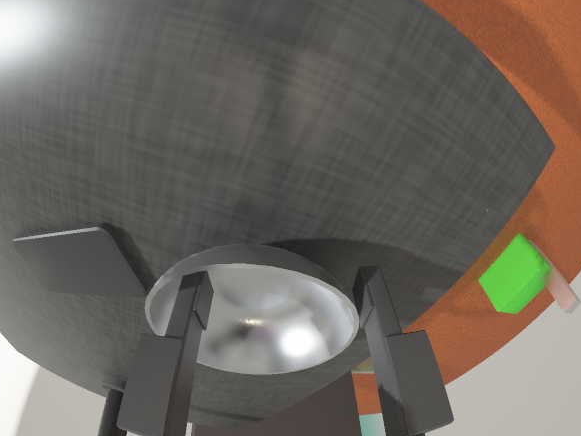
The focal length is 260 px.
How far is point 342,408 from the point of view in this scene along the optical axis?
1.143m

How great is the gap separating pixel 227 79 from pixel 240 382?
1.148 feet

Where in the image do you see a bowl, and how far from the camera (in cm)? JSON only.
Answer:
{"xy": [261, 309], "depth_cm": 18.9}

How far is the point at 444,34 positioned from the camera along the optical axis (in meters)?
0.088

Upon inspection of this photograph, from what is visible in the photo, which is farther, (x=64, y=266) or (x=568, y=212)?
(x=568, y=212)

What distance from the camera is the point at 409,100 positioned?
0.356 feet

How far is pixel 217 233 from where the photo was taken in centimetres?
15.0

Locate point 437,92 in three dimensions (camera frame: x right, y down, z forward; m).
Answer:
(0.074, -0.063, 0.105)

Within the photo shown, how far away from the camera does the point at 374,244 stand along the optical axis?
161 millimetres

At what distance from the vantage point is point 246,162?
0.125 metres

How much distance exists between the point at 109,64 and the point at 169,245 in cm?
11.4

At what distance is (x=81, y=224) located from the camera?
0.466 feet

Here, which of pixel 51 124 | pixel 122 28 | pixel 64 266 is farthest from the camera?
pixel 64 266

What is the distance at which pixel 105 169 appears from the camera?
0.121 m

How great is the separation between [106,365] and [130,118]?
0.417 m

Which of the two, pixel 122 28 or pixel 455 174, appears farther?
pixel 455 174

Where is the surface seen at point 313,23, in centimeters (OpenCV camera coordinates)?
(1.0, -8.2, 8.8)

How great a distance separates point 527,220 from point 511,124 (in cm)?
194.8
